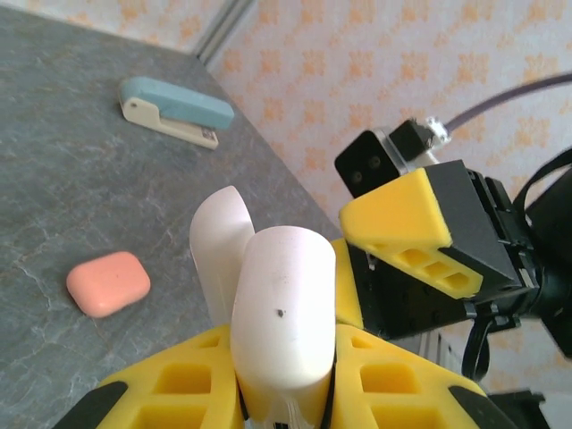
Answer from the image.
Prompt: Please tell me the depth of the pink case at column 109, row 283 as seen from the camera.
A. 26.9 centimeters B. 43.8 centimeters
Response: A. 26.9 centimeters

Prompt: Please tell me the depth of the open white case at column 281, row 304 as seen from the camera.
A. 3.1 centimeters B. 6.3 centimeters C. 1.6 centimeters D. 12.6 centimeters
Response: B. 6.3 centimeters

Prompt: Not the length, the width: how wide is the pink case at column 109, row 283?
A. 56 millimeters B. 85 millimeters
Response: A. 56 millimeters

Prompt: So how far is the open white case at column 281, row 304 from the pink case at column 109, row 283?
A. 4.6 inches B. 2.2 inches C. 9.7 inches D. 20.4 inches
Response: C. 9.7 inches

